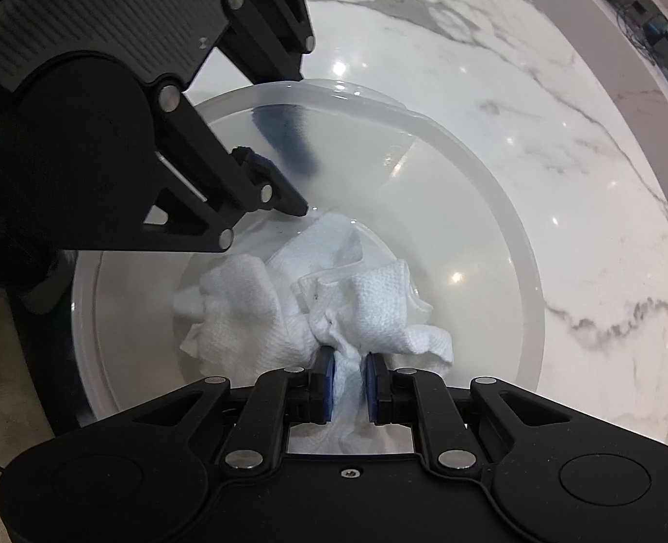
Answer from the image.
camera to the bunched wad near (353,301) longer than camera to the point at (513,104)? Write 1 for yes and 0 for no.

0

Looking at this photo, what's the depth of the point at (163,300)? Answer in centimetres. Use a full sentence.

The distance between the lens and the point at (163,300) is 14.1 centimetres.

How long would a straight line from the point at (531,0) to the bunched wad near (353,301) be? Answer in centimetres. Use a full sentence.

Measured in 3D, the distance from the point at (531,0) to the bunched wad near (353,301) is 47.1 centimetres.

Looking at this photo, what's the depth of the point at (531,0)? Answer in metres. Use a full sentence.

The distance from the camera to the point at (531,0) is 0.313 metres.

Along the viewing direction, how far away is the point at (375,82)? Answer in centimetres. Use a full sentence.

The point at (375,82) appears at a camera distance of 19.8 centimetres.

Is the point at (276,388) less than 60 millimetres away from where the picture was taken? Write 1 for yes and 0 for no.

0

